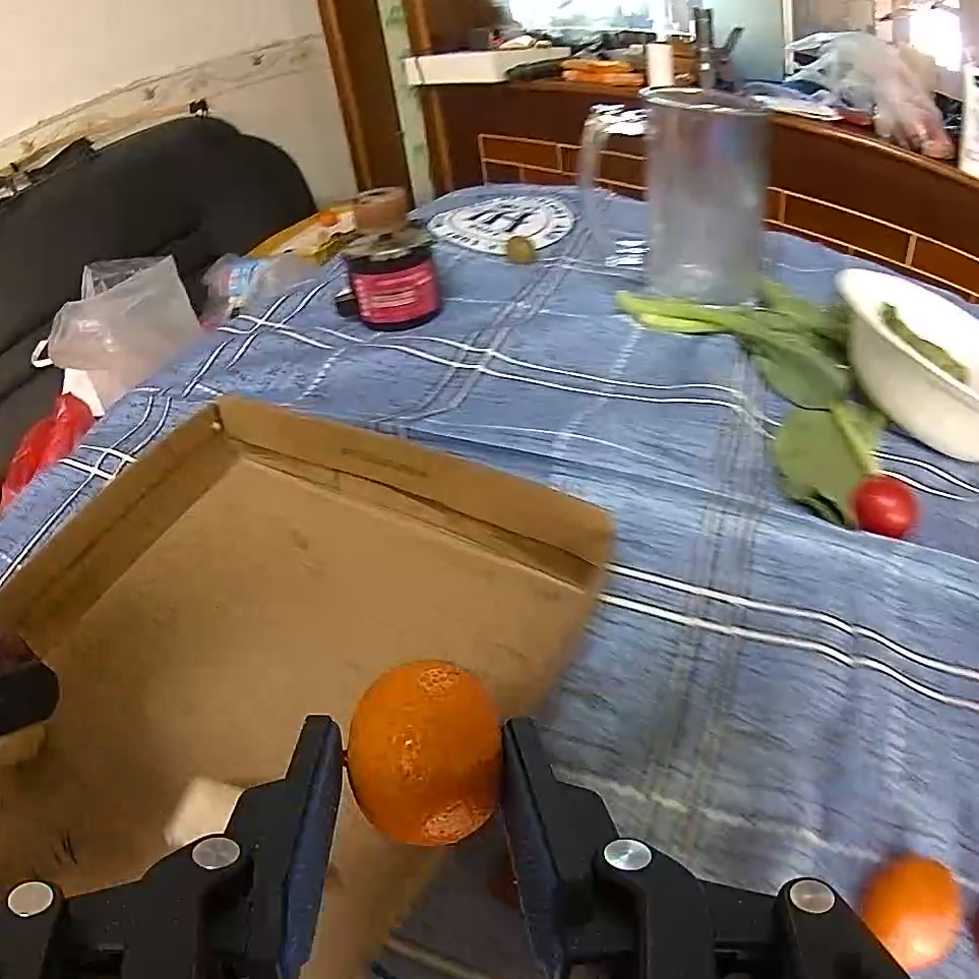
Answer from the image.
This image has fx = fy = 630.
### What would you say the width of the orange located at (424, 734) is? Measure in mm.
27 mm.

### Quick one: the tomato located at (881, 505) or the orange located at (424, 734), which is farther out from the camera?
The tomato.

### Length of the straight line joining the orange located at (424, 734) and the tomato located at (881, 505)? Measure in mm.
226 mm.

